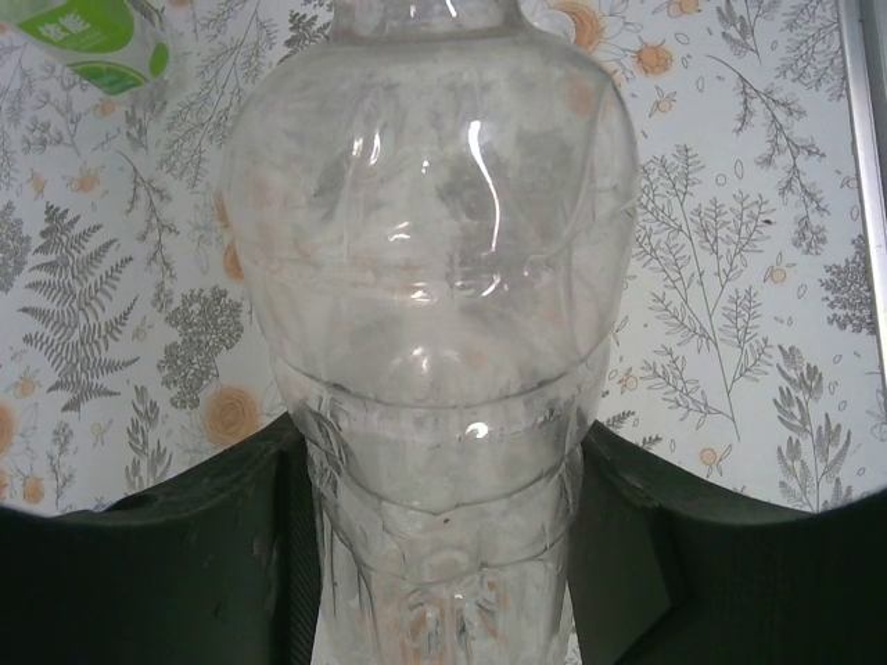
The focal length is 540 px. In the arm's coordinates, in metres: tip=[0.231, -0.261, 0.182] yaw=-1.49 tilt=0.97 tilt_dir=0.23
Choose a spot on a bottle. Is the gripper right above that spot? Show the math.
Bottle: at (115, 42)
Spot straight below the gripper: (510, 390)
Gap right in the picture ≈ -0.232 m
Gap up in the picture ≈ 0.213 m
Picture right, in the arm's axes = (cos(yaw), sin(yaw)) = (cos(-1.49), sin(-1.49)) = (0.081, -0.997)
Picture up, in the arm's axes = (-sin(yaw), cos(yaw)) = (0.997, 0.081)
Move = gap right × picture right + gap up × picture up = -0.232 × (0.081, -0.997) + 0.213 × (0.997, 0.081) = (0.194, 0.249) m
Goal = tip + move = (0.231, -0.261) + (0.194, 0.249) = (0.425, -0.012) m
Distance to move = √(0.194² + 0.249²) = 0.316 m
Lined up (within 0.02 m)? 0.316 ≥ 0.02, so no
